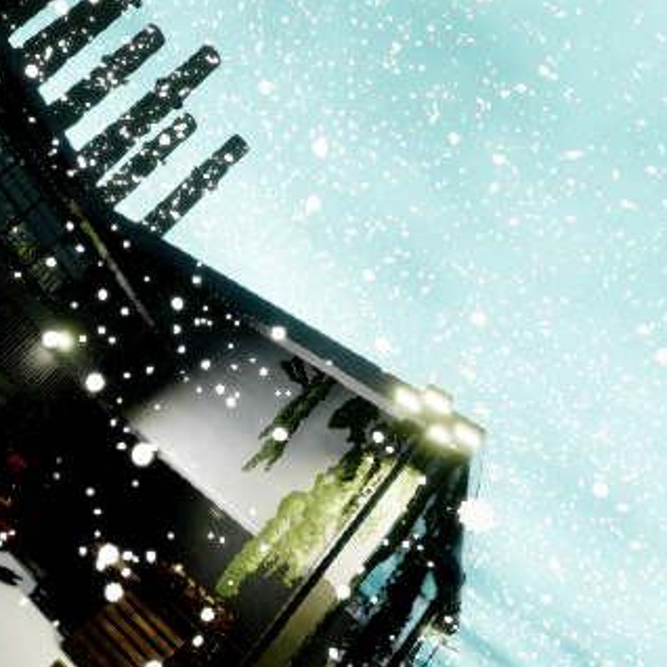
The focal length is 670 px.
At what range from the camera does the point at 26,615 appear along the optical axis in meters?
14.3

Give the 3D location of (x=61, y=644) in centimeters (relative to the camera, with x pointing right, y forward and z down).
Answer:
(-604, 1415, 690)

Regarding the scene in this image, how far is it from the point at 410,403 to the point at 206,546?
32.2ft

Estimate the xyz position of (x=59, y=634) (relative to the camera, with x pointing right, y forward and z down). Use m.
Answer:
(-6.53, 15.17, 7.15)

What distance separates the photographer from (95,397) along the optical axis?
20.5 metres

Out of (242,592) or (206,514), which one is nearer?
(242,592)

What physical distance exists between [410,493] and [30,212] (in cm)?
1214

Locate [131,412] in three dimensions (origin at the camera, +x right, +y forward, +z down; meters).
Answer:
(-6.73, 21.44, 2.61)

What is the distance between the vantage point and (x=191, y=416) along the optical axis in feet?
69.1

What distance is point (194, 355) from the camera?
22.3 m

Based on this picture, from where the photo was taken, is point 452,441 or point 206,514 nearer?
point 452,441

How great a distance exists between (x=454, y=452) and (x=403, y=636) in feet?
62.0

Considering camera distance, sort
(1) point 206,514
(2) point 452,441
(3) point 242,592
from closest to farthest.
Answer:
(2) point 452,441 → (3) point 242,592 → (1) point 206,514

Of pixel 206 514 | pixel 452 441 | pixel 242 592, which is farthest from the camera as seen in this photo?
pixel 206 514

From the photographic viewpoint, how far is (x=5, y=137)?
562 inches

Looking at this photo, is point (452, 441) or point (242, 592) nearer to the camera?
point (452, 441)

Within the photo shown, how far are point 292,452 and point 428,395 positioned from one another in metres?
5.27

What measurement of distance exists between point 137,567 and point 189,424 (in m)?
6.01

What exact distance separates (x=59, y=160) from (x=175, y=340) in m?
23.0

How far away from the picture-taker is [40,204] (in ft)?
52.1

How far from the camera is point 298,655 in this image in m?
16.6

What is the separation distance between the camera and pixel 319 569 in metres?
15.6

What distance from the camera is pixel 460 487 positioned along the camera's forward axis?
21101mm
